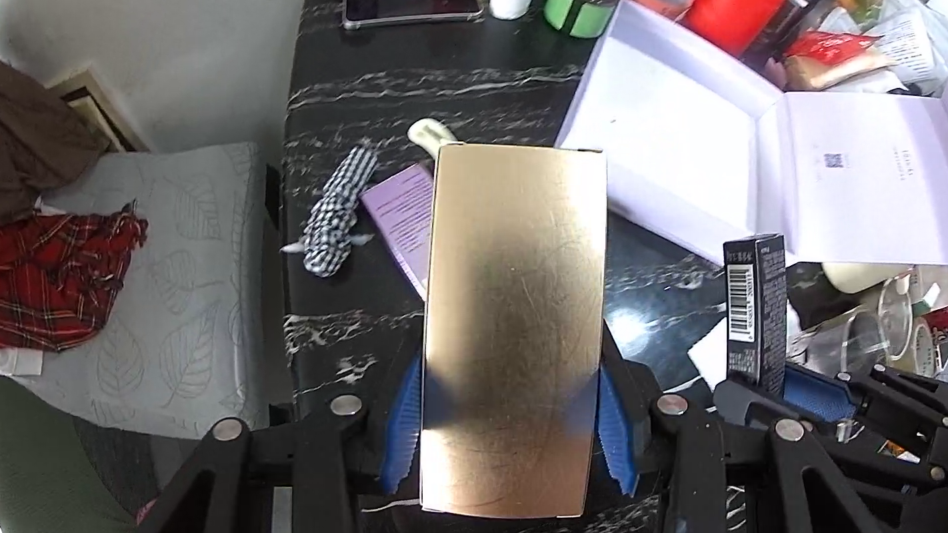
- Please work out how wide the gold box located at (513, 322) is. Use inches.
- Best guess: 1.7 inches.
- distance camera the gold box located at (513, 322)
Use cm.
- It's 9.4 centimeters away.
